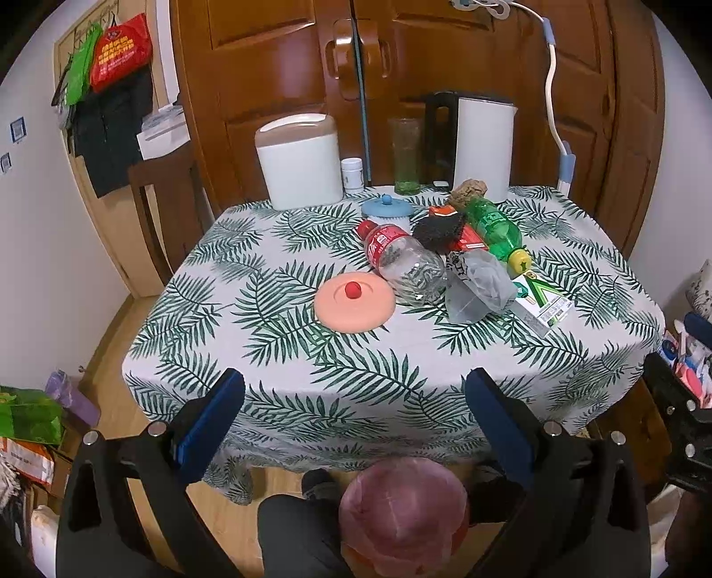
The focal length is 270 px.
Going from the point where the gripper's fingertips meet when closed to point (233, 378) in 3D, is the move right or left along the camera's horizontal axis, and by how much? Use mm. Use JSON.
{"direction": "left", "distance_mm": 47}

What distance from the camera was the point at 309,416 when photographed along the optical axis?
0.927ft

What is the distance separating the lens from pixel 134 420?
3.040 feet

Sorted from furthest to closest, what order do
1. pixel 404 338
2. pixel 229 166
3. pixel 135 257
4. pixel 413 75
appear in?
pixel 135 257
pixel 229 166
pixel 413 75
pixel 404 338

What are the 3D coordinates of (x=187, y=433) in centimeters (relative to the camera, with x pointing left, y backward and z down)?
(5.1, -6.6, 4.3)

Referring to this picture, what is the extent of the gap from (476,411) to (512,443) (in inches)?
1.13

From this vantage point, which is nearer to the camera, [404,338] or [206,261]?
[404,338]

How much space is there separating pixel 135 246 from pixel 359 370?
1.728 metres

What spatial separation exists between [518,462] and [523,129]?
69.8 centimetres

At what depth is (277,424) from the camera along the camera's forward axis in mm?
303

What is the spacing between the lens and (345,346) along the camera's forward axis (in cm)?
27.2

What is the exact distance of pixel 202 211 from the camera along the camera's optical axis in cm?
79.9

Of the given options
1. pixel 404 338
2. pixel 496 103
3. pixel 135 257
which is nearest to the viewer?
pixel 404 338

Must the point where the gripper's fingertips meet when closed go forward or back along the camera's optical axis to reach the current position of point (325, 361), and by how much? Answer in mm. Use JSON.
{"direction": "forward", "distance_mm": 130}

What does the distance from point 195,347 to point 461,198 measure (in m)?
0.449

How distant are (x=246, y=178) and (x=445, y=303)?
0.531 m

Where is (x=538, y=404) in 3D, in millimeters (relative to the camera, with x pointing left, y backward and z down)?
(-256, -292, 151)

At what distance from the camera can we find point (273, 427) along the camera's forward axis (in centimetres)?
31.3

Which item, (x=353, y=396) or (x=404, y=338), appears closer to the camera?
(x=353, y=396)

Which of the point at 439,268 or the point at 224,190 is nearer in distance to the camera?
the point at 439,268

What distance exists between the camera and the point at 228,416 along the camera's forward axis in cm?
9.1

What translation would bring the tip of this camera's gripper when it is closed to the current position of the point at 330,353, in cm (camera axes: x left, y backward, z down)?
(2.1, -13.7, 2.3)

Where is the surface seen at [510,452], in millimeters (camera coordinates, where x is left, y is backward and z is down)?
(-51, -67, 51)

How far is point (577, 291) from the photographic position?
284 millimetres

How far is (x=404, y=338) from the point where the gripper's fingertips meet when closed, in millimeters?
151

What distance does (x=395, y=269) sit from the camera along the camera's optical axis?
0.296 metres

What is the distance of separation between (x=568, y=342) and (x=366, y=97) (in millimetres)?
545
